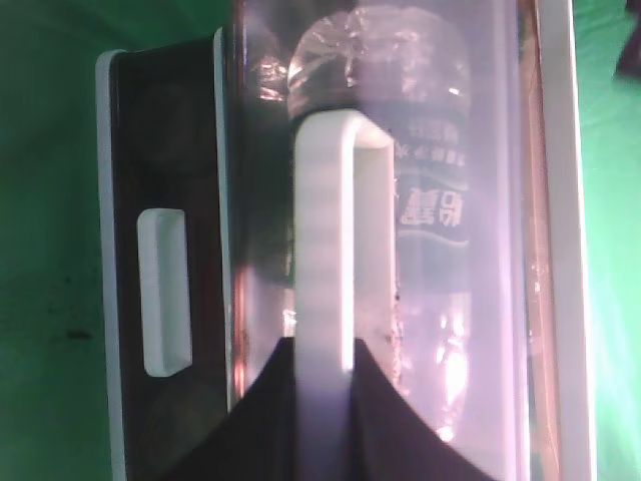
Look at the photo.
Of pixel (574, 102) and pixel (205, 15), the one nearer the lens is pixel (574, 102).
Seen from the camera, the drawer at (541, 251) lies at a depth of 24.8 cm.
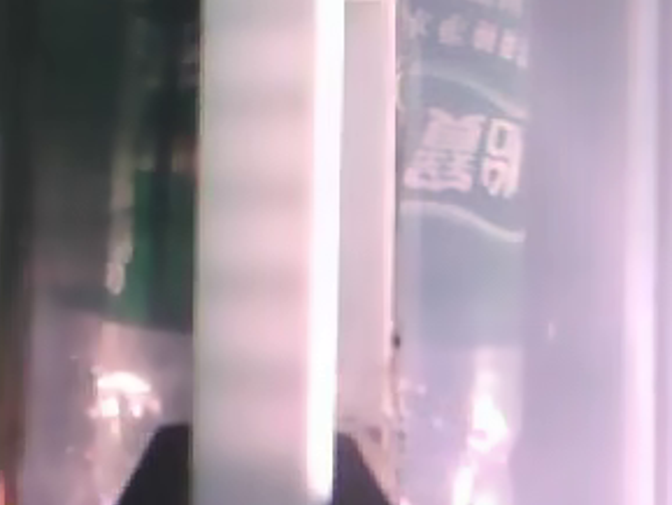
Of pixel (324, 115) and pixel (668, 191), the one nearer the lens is pixel (324, 115).
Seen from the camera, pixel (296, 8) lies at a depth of 9.4 cm.
